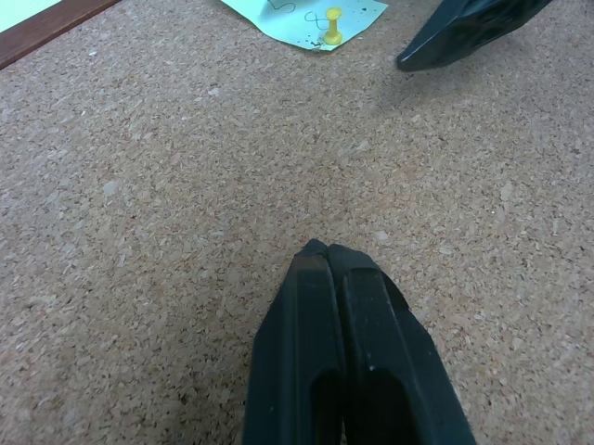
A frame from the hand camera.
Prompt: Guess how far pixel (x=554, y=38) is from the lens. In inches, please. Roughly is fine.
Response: 6 in

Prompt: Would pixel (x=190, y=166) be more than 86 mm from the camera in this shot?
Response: Yes

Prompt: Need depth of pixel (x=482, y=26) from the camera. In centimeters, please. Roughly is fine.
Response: 11 cm

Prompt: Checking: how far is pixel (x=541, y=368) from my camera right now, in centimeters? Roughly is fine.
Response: 9 cm

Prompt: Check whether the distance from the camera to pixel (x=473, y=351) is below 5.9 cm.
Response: No

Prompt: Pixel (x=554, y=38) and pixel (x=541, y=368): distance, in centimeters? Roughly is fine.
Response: 15 cm

